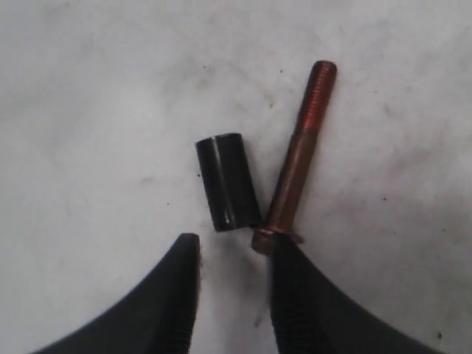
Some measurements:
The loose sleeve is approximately 17 mm in width.
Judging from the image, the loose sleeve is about 33 mm long.
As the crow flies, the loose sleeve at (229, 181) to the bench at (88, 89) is 74 mm.
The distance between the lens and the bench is 151 mm.
